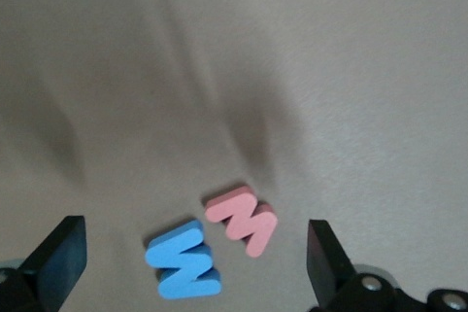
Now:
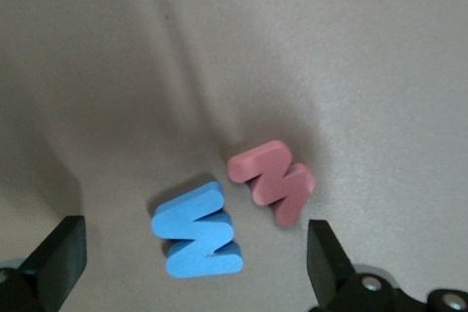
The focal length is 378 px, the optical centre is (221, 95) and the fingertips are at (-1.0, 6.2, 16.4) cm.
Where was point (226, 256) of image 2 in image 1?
[207, 281]
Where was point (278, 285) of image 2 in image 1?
[252, 303]
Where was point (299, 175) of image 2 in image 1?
[264, 215]
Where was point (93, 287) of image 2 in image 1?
[98, 305]
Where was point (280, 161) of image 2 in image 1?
[247, 204]
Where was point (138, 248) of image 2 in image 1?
[135, 274]
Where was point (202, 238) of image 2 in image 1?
[187, 267]
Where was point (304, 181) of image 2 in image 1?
[268, 219]
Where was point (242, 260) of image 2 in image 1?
[221, 284]
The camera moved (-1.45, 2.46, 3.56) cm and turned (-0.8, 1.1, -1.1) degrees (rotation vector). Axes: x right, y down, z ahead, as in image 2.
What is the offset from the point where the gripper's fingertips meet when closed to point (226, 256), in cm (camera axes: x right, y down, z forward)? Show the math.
Same point in image 1: (207, 281)
Lens distortion: small
With the camera's turn undone = (207, 281) rotated by (0.8, -1.1, 1.1) degrees = (196, 274)
Shift in x = 196 − 226 = -30 px
Pixels from centre = 196 − 221 = -25 px
Depth = (focal length × move right − pixels from centre × move ahead) / shift = (378 × (-1.45) − (-25) × 3.56) / (-30) = (-548.1 − (-89)) / (-30) = -459.1 / (-30) = 15.3 cm
Right of the camera = (x − centre x) × depth / focal length = (226 − 221) × 15.3 / 378 = 0.2 cm
Down from the camera = (y − centre y) × depth / focal length = (256 − 95) × 15.3 / 378 = 6.5 cm
Offset = (right, down, depth) − fingertips = (0.2, 6.5, 15.3) − (-1.0, 6.2, 16.4) = (1.2, 0.3, -1.1) cm
If I closed now, would that point be between the fingertips? yes
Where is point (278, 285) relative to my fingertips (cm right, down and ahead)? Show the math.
Same point in image 1: (252, 303)
Lens distortion: small
With the camera's turn undone = (252, 303) rotated by (0.8, -1.1, 1.1) degrees = (241, 296)
Shift in x = 241 − 278 = -37 px
Pixels from centre = 241 − 221 = 20 px
Depth = (focal length × move right − pixels from centre × move ahead) / shift = (378 × (-1.45) − 20 × 3.56) / (-37) = (-548.1 − 71.2) / (-37) = -619.3 / (-37) = 16.7 cm
Right of the camera = (x − centre x) × depth / focal length = (278 − 221) × 16.7 / 378 = 2.5 cm
Down from the camera = (y − centre y) × depth / focal length = (285 − 95) × 16.7 / 378 = 8.4 cm
Offset = (right, down, depth) − fingertips = (2.5, 8.4, 16.7) − (-1.0, 6.2, 16.4) = (3.5, 2.2, 0.3) cm
If I closed now, would that point be between the fingertips? no
